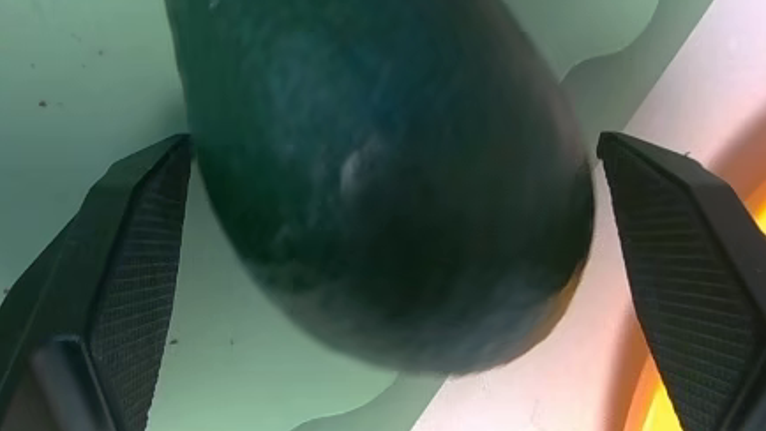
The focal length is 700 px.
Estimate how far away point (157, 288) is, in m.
0.105
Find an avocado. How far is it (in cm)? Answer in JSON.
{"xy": [390, 152], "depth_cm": 9.8}
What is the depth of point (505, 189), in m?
0.101
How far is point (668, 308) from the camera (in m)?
0.103
